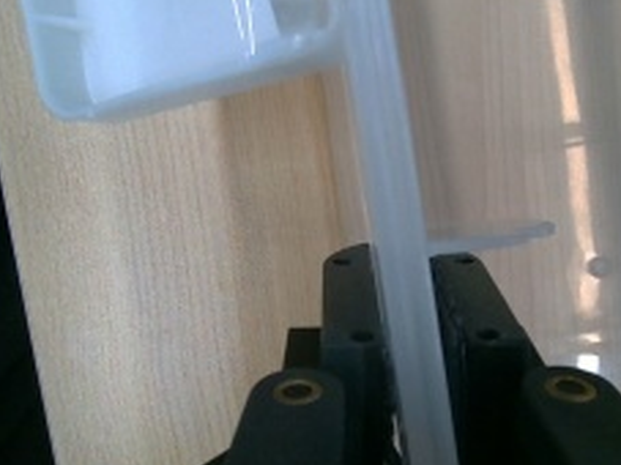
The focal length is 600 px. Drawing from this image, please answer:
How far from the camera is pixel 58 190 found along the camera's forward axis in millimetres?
159

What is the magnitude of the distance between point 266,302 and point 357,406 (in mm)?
96

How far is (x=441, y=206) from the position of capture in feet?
0.53

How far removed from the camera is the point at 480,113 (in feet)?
0.53

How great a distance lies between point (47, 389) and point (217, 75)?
11.6 cm

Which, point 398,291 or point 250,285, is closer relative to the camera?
point 398,291

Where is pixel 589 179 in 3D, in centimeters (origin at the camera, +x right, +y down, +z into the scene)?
(7.9, -1.5, 16.4)

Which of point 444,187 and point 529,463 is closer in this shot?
point 529,463

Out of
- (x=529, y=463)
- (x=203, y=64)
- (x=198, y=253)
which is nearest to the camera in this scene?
(x=529, y=463)

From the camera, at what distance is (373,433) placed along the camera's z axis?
0.07 metres

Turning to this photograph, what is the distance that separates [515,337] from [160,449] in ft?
0.40

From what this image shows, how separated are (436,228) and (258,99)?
5.9 cm

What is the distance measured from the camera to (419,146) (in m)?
0.16

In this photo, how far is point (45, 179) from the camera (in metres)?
0.16

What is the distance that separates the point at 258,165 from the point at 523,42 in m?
0.08

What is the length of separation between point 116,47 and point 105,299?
8.7 cm

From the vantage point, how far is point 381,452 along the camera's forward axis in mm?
69

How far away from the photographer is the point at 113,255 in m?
0.16

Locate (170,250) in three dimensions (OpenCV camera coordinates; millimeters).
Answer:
(-37, 5, 161)

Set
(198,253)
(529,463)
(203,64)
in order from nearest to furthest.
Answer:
(529,463) < (203,64) < (198,253)

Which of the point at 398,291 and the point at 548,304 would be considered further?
the point at 548,304

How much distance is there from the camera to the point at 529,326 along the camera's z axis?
0.540 ft

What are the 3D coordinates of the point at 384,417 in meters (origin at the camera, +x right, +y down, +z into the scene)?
(0.009, 0.022, 0.069)
